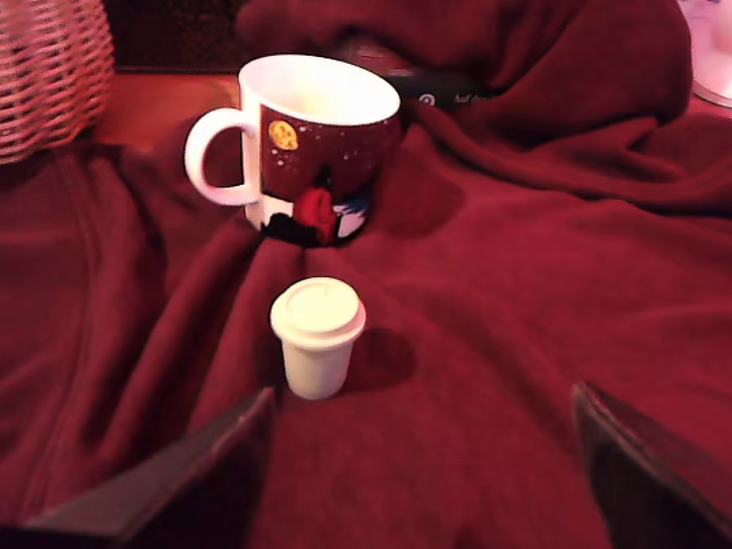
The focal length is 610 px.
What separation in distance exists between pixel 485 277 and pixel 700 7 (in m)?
0.521

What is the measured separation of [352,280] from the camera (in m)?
0.312

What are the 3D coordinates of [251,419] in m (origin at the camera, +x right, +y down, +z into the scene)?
(-0.021, 0.027, 0.115)

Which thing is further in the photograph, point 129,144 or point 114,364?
point 129,144

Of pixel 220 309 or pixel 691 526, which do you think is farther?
pixel 220 309

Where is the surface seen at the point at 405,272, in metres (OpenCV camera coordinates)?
(0.021, -0.001, 0.325)

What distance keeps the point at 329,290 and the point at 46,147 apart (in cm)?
23.9

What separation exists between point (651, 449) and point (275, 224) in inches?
10.22

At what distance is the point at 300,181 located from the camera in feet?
1.016

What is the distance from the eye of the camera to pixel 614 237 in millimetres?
375

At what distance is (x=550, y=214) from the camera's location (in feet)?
1.284

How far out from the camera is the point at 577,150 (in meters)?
0.431

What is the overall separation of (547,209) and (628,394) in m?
0.157

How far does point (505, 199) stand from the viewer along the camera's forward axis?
0.395m

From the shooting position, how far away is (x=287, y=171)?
30.7 cm

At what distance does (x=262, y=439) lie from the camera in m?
0.122

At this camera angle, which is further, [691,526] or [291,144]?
[291,144]

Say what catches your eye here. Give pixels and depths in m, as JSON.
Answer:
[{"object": "dark red fleece", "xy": [528, 318], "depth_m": 0.306}]
